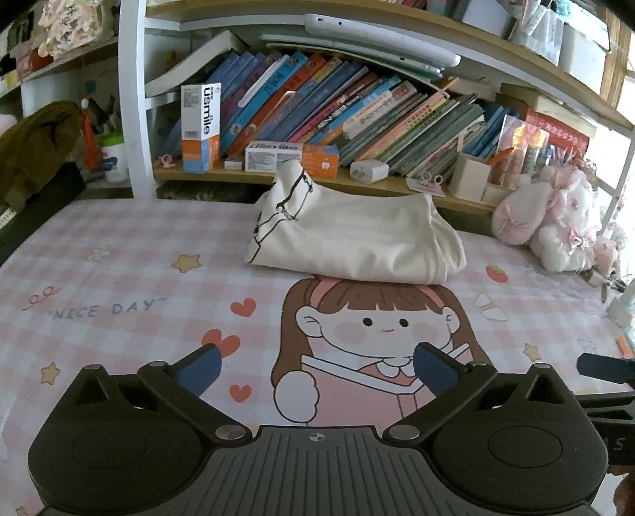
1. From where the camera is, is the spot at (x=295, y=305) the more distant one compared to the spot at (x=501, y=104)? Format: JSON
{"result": false}
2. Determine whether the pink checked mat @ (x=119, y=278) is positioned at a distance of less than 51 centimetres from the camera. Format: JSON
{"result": true}
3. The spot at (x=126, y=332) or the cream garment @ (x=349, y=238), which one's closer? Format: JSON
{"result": "spot at (x=126, y=332)"}
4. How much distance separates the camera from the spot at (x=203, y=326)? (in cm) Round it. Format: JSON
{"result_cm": 25}
